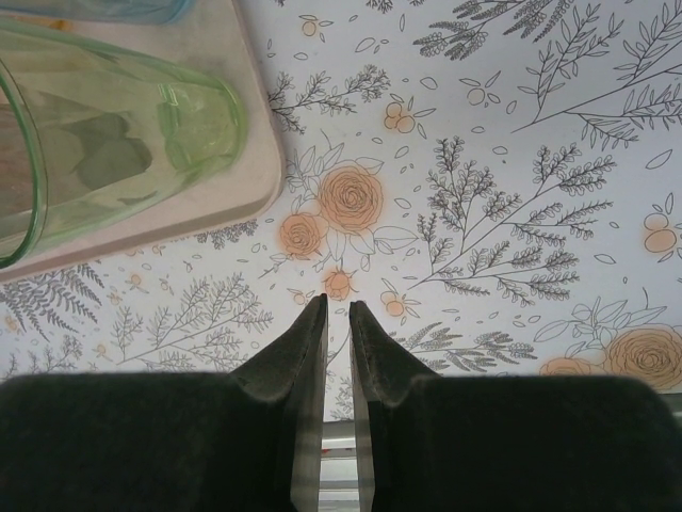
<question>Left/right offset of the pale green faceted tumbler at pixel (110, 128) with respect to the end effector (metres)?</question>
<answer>0.080 m to the left</answer>
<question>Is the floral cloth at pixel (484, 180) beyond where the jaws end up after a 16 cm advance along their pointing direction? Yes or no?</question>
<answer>No</answer>
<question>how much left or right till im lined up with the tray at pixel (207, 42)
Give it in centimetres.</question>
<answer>7.6 cm to the left</answer>
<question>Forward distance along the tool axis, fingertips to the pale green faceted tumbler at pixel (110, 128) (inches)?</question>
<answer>1.8 in</answer>
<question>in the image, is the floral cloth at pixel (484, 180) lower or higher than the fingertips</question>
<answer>Higher</answer>
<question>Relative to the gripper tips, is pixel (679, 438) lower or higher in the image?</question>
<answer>Lower</answer>
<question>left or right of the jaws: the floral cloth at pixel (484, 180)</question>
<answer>Right</answer>
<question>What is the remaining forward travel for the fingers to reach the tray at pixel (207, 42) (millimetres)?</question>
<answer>162 mm</answer>
